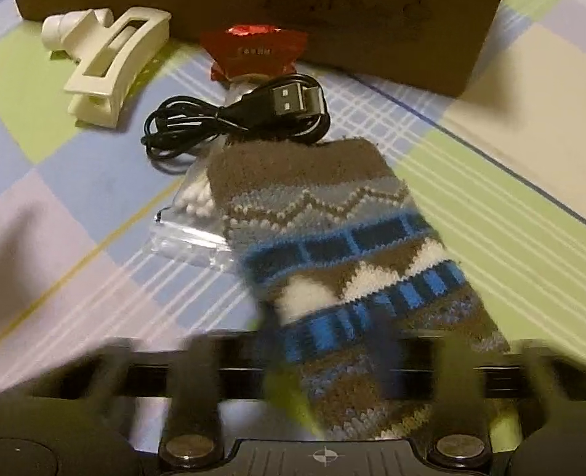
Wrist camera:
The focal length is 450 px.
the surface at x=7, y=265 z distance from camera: 19 centimetres.
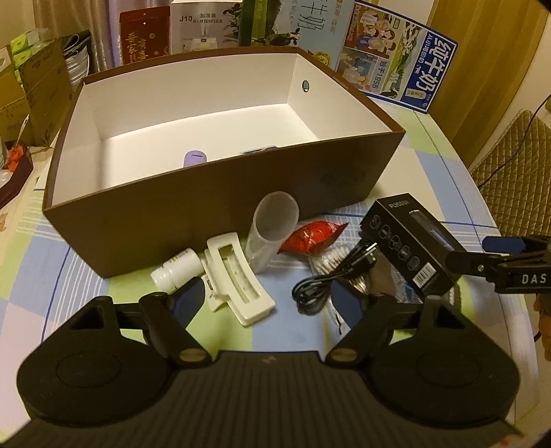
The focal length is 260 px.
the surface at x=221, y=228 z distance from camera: 24 centimetres.
